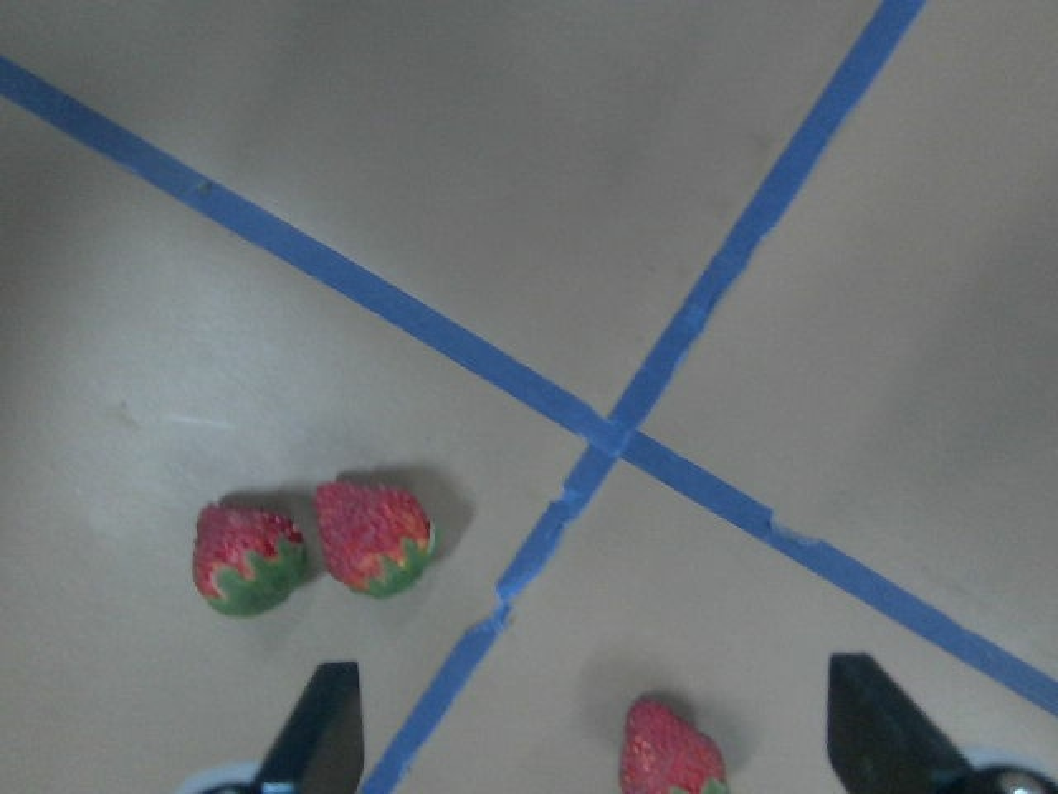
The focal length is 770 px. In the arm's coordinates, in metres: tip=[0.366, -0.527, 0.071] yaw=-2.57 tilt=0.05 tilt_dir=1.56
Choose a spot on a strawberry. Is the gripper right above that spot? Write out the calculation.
Strawberry: pixel (667, 760)
Spot straight below the gripper: (580, 552)
Error right in the image: about 0.024 m
Error up in the image: about -0.056 m
Image right, in the arm's axes = (cos(yaw), sin(yaw)) = (cos(-2.57), sin(-2.57)) = (-0.841, -0.541)
Image up, in the arm's axes = (-sin(yaw), cos(yaw)) = (0.541, -0.841)
Move = error right * image right + error up * image up = 0.024 * (-0.841, -0.541) + (-0.056) * (0.541, -0.841) = (-0.050, 0.034) m
New position = tip + move = (0.366, -0.527) + (-0.050, 0.034) = (0.316, -0.493) m
Length of the move = sqrt((-0.050)^2 + 0.034^2) = 0.060 m
Lined up (within 0.02 m)? 0.060 >= 0.02, so no
